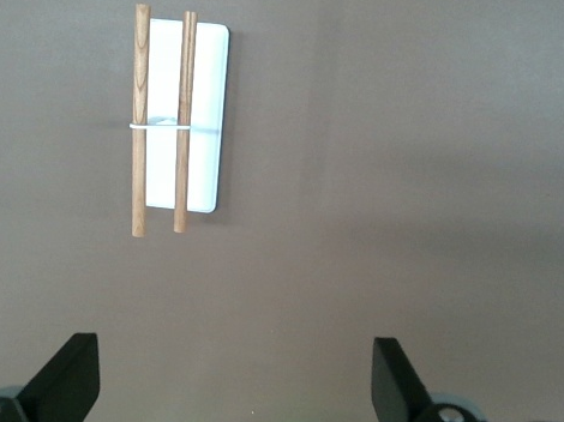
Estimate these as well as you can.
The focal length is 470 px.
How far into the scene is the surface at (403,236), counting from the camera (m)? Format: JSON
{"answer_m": 0.623}
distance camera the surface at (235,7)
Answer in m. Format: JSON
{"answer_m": 0.558}
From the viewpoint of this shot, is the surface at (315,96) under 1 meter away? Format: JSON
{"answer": true}
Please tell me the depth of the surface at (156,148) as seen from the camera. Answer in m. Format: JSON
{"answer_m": 0.596}
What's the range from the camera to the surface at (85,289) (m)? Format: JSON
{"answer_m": 0.661}
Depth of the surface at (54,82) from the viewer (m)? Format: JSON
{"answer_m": 0.589}
